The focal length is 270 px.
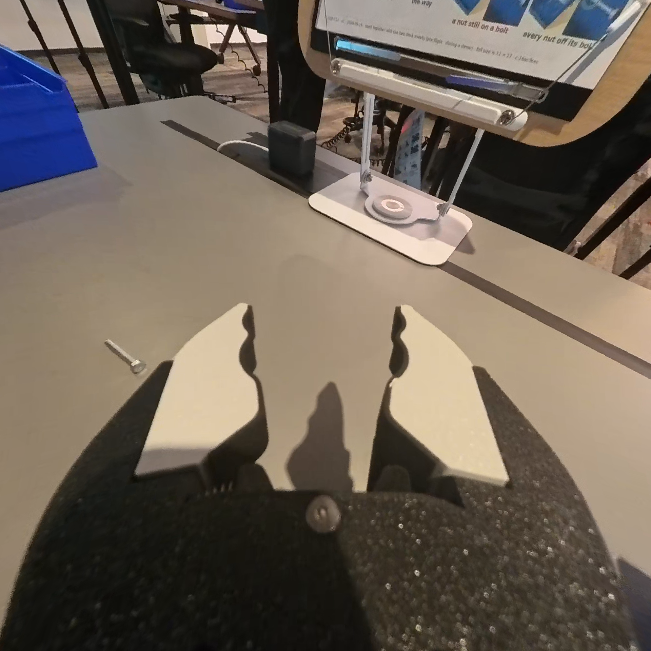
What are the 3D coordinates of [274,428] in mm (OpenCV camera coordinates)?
(-40, 80, 213)

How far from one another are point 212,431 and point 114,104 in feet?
12.305

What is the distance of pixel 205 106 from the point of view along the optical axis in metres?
0.634

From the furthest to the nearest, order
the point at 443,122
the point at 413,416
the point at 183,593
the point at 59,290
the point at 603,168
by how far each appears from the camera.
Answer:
1. the point at 443,122
2. the point at 603,168
3. the point at 59,290
4. the point at 413,416
5. the point at 183,593

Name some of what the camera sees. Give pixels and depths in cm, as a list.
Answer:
- blue bin (35, 130): 34.5 cm
- silver bolt (125, 356): 23.1 cm
- grey table (176, 246): 32.9 cm
- black block (290, 148): 44.0 cm

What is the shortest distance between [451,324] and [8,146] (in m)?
0.573

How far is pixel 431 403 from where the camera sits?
76 millimetres

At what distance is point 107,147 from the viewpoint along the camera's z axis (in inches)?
18.16

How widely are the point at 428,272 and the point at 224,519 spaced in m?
0.351

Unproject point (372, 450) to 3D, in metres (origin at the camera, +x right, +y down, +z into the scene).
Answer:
(0.036, 0.096, 0.209)

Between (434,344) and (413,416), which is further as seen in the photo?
(434,344)

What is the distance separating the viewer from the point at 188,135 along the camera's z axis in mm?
526

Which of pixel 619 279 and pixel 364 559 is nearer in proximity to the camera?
pixel 364 559

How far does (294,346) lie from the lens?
261 mm

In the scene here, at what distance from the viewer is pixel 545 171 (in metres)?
0.864

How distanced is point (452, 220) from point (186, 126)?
550 mm

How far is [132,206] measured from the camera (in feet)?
1.213

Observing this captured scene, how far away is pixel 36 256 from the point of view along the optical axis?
0.296 meters
